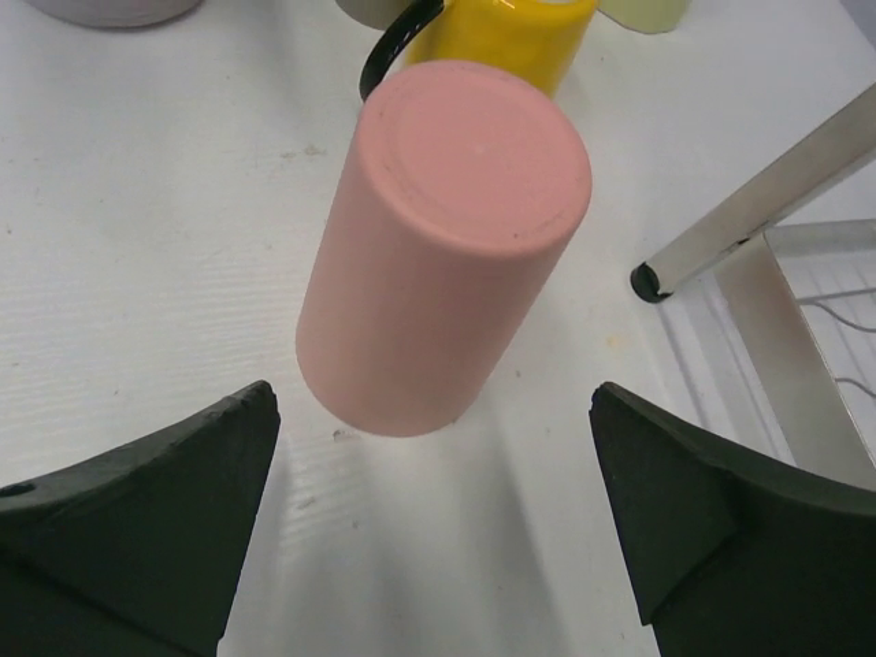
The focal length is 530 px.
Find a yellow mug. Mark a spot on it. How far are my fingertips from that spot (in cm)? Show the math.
Where the fingertips would meet: pixel (434, 395), depth ≈ 14.9 cm
Yellow mug: pixel (524, 37), depth ≈ 23.8 cm
Forward = object depth − fingertip depth = 23.8 − 14.9 = 8.9 cm
Right of the fingertips ≈ 4.0 cm
Down from the fingertips ≈ -15.1 cm
Distance = √(forward² + right² + down²) = √(8.9² + 4.0² + (-15.1)²) = 18.0 cm
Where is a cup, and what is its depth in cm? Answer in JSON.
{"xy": [463, 195], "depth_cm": 12.2}
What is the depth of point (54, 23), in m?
0.265
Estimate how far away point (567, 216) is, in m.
0.128
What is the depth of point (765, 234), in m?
0.225
